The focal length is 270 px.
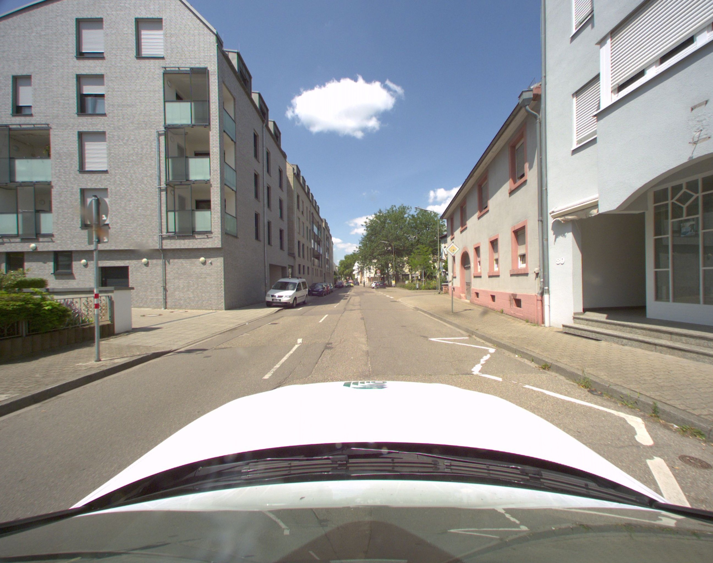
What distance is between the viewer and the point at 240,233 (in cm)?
1624

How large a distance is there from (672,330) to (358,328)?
681 centimetres

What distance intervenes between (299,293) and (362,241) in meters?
44.2

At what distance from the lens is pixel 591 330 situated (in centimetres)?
590

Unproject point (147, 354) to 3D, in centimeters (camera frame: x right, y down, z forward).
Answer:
(-465, 159, 580)

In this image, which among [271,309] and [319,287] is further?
[319,287]

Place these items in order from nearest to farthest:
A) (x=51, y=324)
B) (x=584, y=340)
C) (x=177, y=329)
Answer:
(x=584, y=340)
(x=51, y=324)
(x=177, y=329)

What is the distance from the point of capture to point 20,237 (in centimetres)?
1365

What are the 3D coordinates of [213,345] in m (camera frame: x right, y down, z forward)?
(-3.92, 1.71, 7.09)

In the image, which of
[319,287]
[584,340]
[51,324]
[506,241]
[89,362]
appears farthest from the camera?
[319,287]

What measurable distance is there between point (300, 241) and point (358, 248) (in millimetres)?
31851

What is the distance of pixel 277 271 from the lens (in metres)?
26.9

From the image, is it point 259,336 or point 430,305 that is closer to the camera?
point 259,336

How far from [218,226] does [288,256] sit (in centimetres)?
1413

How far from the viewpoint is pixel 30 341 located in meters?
5.78

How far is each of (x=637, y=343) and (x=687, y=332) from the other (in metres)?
0.66

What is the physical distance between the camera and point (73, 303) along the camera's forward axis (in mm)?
7074

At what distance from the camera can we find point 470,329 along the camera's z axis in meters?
7.80

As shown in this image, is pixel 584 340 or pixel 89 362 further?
pixel 584 340

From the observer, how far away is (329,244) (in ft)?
228

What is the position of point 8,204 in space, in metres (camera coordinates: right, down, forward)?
(-18.86, -3.98, 14.27)

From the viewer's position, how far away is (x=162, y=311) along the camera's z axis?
43.2 ft

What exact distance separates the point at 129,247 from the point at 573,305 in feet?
62.0
